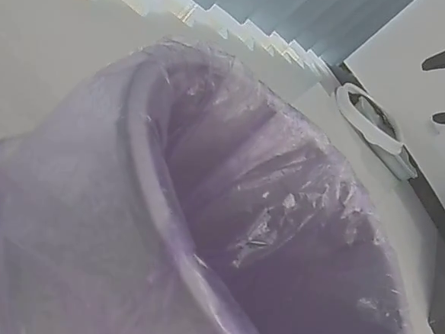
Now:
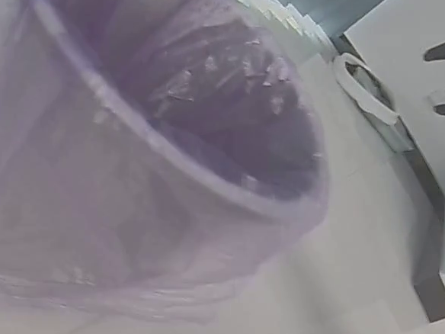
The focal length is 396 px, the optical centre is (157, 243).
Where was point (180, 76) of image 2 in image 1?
[259, 220]
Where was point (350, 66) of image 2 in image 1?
[353, 96]
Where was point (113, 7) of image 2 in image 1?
[185, 141]
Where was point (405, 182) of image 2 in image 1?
[412, 211]
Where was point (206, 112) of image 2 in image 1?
[282, 251]
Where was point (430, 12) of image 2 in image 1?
[428, 37]
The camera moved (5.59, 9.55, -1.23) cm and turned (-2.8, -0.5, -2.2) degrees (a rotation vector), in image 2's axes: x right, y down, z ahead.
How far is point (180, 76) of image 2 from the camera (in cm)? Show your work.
Same point in image 1: (259, 220)
Lens distortion: too large to triangulate
Estimated depth ≈ 28.1 cm
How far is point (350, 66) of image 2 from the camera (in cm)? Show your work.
Same point in image 1: (353, 96)
Lens distortion: too large to triangulate
Estimated depth ≈ 173.9 cm
